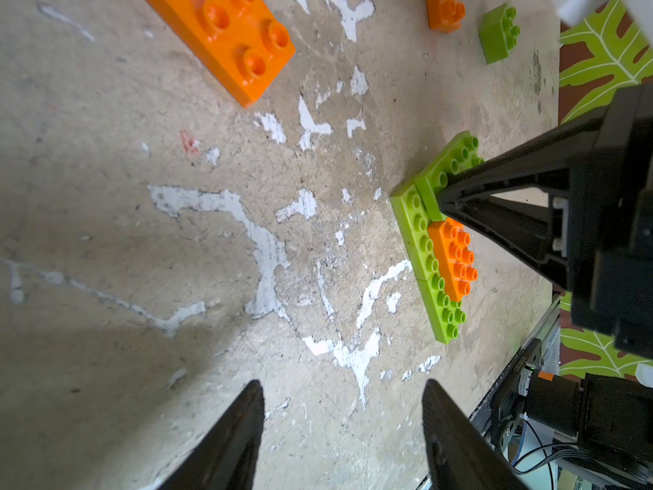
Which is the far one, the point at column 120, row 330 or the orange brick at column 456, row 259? Looks like the orange brick at column 456, row 259.
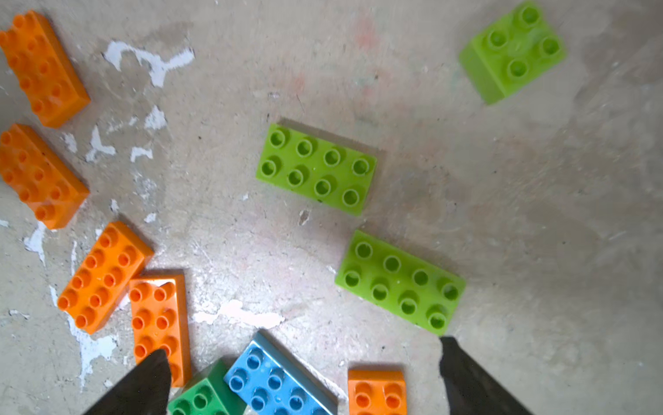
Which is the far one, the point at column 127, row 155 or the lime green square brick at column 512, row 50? Looks like the point at column 127, row 155.
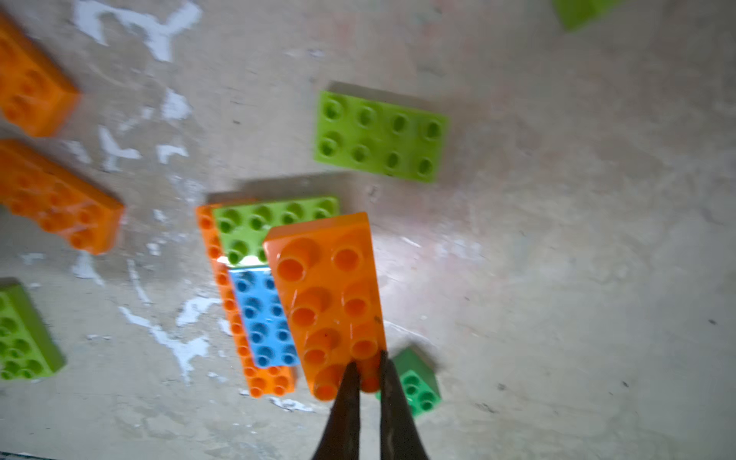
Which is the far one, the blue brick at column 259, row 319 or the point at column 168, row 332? Looks like the point at column 168, row 332.
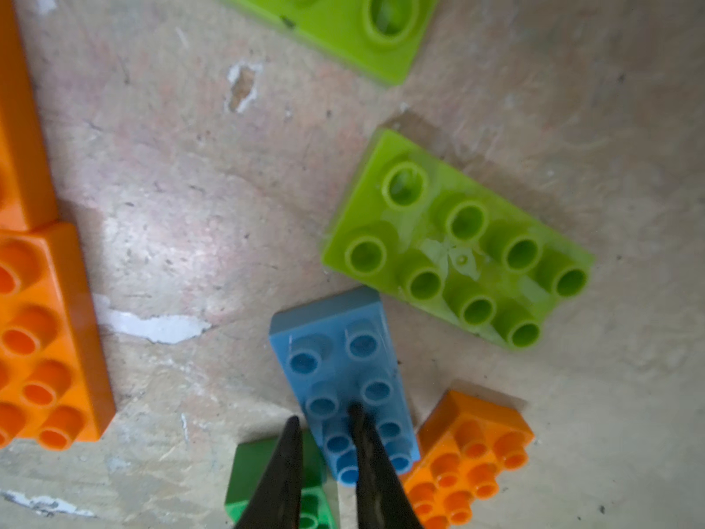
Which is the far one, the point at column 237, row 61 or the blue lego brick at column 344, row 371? Looks like the blue lego brick at column 344, row 371.
